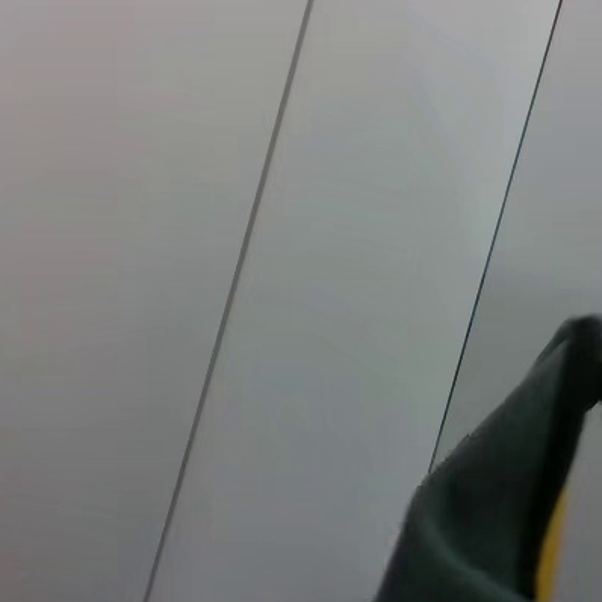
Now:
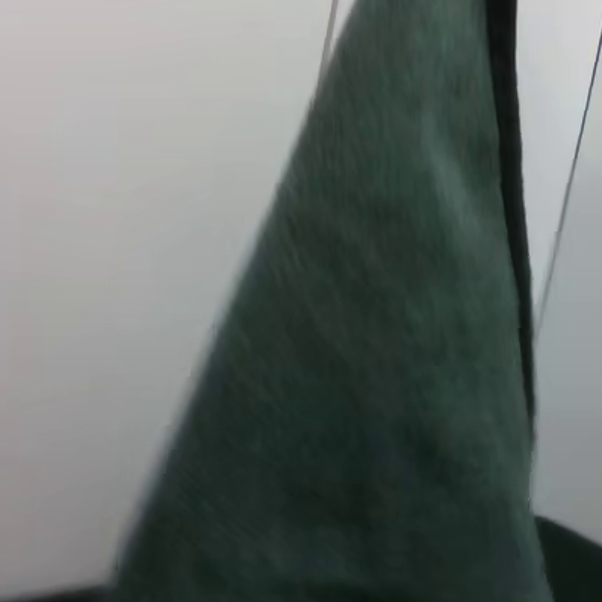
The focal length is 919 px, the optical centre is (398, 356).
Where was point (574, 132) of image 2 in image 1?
[484, 246]
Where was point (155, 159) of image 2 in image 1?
[92, 302]
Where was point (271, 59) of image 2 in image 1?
[209, 203]
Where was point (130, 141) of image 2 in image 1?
[71, 287]
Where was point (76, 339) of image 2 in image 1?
[3, 475]
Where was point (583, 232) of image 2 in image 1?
[488, 338]
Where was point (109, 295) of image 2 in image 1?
[39, 431]
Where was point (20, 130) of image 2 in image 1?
out of view
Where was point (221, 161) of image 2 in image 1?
[155, 298]
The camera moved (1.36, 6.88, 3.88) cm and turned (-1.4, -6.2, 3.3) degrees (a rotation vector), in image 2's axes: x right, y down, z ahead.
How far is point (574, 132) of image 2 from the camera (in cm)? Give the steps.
In image 1: (484, 246)
Lens distortion: small
Without the rotation = (484, 246) rotated by (1.4, 6.2, -3.3) degrees = (579, 213)
Disparity in y = 213 − 132 = 81 px
Pixels from centre = 213 − 356 = -143 px
Depth = (focal length × move down − pixels from centre × move ahead) / disparity = (919 × 6.88 − (-143) × 3.88) / 81 = (6322.72 − (-554.84)) / 81 = 6877.56 / 81 = 84.9 cm
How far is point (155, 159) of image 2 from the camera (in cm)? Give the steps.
In image 1: (92, 302)
Lens distortion: small
Without the rotation = (92, 302) rotated by (1.4, 6.2, -3.3) degrees = (195, 296)
Disparity in y = 296 − 159 = 137 px
Pixels from centre = 296 − 356 = -60 px
Depth = (focal length × move down − pixels from centre × move ahead) / disparity = (919 × 6.88 − (-60) × 3.88) / 137 = (6322.72 − (-232.8)) / 137 = 6555.52 / 137 = 47.9 cm
